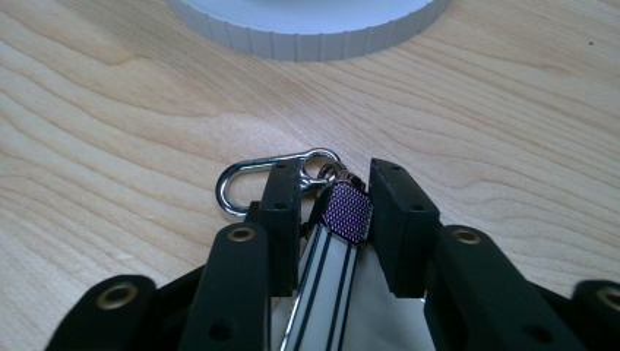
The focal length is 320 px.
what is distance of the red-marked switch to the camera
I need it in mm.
Not in frame
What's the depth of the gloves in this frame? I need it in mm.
Not in view
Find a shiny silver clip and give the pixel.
(252, 176)
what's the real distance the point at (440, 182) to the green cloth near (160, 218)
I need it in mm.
Green cloth not found
